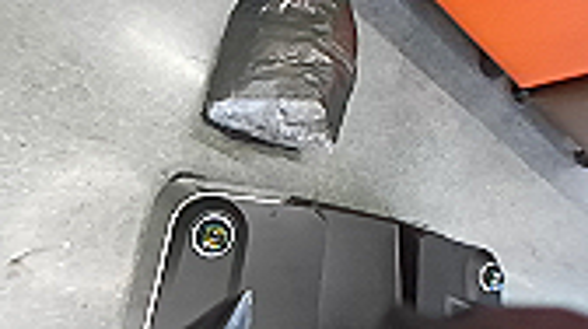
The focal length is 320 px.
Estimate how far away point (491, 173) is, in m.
1.110
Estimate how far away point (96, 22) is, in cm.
63.3
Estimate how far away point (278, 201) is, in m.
0.475
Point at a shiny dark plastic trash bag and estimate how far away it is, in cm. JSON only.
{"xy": [281, 78], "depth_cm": 52.3}
